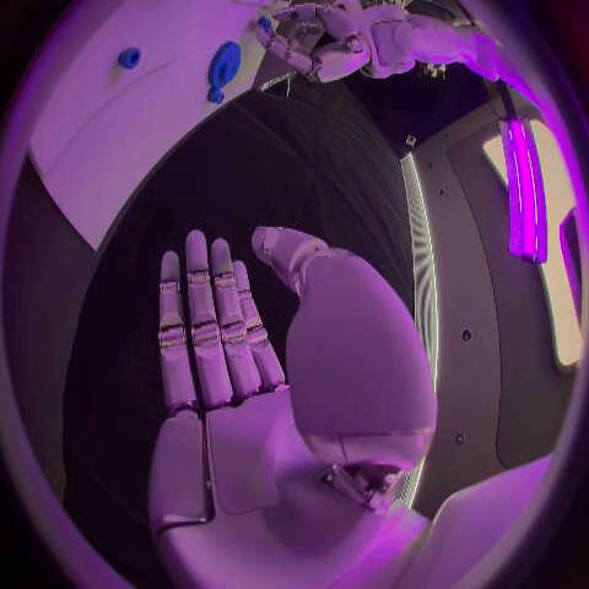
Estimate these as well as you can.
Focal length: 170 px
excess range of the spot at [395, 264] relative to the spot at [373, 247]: 0.22 m
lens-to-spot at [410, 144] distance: 1.89 m
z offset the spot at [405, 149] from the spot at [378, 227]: 0.83 m
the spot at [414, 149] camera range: 1.92 m
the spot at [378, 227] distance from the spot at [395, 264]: 0.35 m
